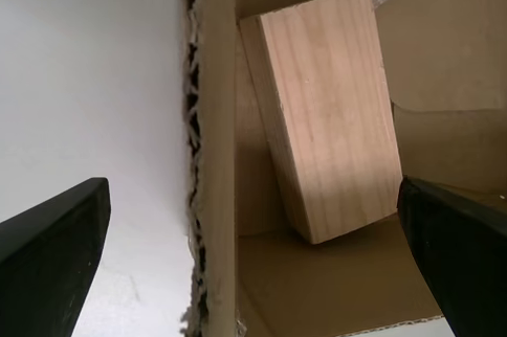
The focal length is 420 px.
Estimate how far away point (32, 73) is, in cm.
21.4
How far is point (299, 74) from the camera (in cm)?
19.9
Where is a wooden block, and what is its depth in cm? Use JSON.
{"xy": [312, 51], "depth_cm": 19.9}
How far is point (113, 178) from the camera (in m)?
0.23
